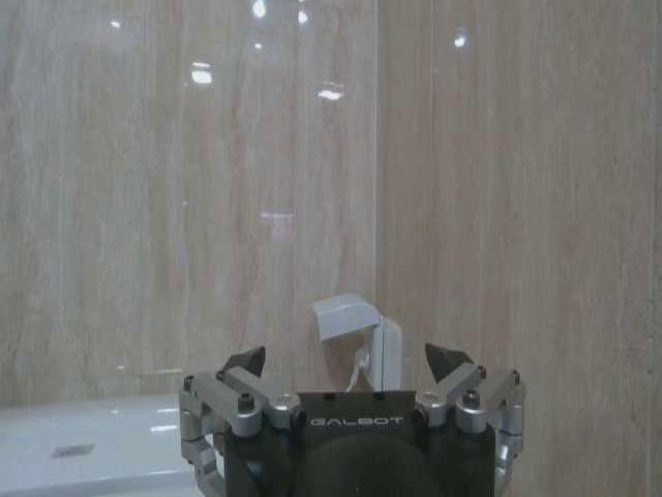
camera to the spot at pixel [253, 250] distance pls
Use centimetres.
59.4 centimetres.
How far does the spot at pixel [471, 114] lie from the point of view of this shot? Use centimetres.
35.0 centimetres.
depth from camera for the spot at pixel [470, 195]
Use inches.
13.9 inches.
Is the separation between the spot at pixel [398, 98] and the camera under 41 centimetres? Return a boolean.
False
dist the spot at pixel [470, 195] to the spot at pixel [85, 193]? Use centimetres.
58.3 centimetres.
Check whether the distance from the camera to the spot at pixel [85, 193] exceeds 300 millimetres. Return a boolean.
True
